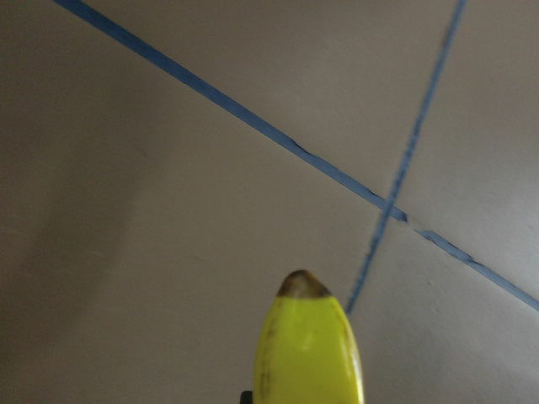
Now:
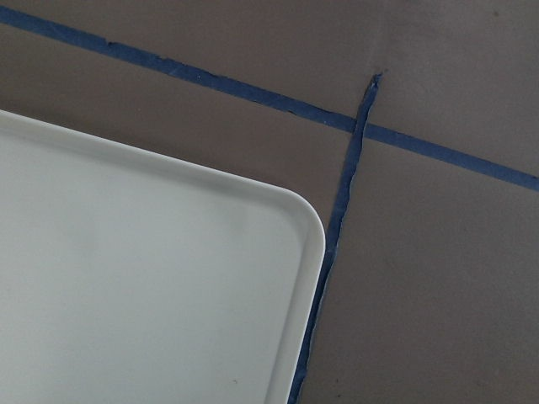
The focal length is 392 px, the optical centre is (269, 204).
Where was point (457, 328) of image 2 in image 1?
out of view
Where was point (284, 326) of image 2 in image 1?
out of view
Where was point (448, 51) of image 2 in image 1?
out of view
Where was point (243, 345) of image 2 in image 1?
out of view
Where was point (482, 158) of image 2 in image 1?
out of view
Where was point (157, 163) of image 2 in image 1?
out of view
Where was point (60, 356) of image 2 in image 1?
out of view
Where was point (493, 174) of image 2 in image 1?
out of view
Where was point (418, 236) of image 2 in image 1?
out of view
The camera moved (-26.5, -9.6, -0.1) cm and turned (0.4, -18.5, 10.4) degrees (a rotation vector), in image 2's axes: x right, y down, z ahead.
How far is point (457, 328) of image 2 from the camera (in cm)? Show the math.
Same point in image 1: out of view, so can't triangulate
Depth ~ 27.1 cm
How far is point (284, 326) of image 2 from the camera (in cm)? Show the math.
Same point in image 1: out of view, so can't triangulate
Depth ~ 24.8 cm
